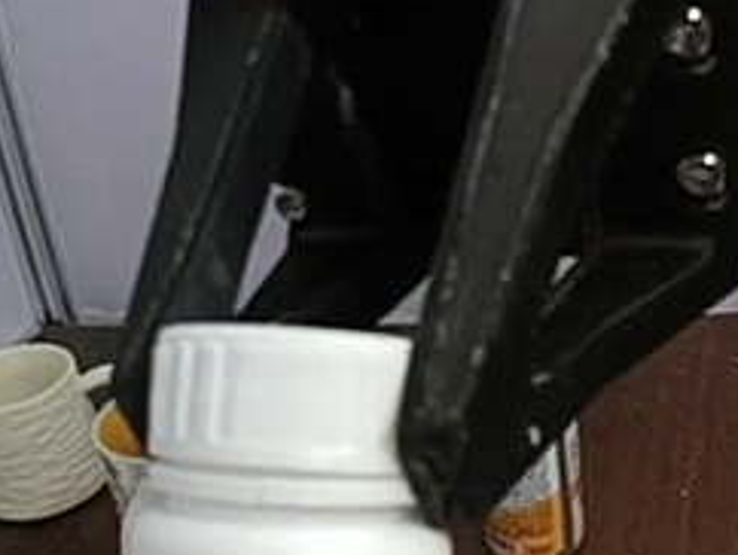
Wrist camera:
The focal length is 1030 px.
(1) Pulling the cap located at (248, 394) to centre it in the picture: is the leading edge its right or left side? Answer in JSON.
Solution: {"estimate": "right"}
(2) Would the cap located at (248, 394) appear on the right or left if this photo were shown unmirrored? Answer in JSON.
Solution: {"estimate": "left"}
